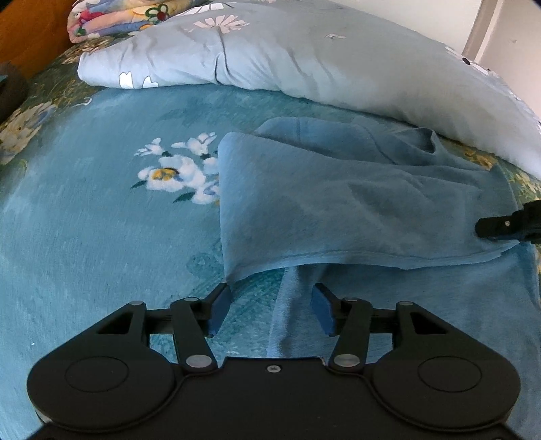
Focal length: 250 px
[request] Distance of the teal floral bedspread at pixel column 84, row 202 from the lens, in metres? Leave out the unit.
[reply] 0.193
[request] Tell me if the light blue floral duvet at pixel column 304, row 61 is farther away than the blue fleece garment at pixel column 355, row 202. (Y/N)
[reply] Y
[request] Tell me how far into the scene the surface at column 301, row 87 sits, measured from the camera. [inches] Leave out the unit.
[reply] 11.3
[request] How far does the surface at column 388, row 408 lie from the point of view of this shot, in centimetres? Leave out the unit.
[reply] 4.2
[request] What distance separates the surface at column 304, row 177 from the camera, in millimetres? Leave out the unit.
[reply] 180
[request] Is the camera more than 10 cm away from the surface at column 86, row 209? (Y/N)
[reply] Y
